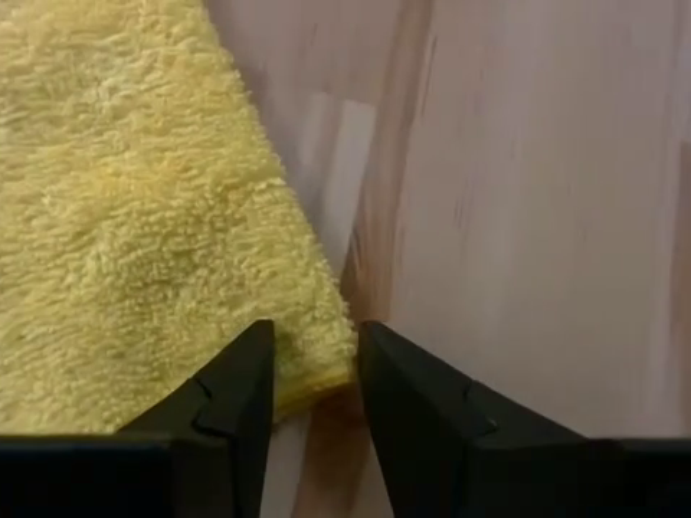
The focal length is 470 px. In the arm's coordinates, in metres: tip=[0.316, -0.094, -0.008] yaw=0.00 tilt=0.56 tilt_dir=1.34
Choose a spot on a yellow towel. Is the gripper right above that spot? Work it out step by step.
Yellow towel: pixel (65, 235)
Where the gripper would land: (324, 344)
Offset right in the image ≈ -0.061 m
Offset up in the image ≈ 0.026 m
Image right, in the arm's axes = (cos(yaw), sin(yaw)) = (cos(0.00), sin(0.00)) = (1.000, 0.000)
Image up, in the arm's axes = (-sin(yaw), cos(yaw)) = (0.000, 1.000)
Move = offset right × image right + offset up × image up = -0.061 × (1.000, 0.000) + 0.026 × (0.000, 1.000) = (-0.061, 0.026) m
New position = tip + move = (0.316, -0.094) + (-0.061, 0.026) = (0.255, -0.068) m
Length of the move = √((-0.061)² + 0.026²) = 0.066 m
Lined up (within 0.02 m)? 0.066 ≥ 0.02, so no
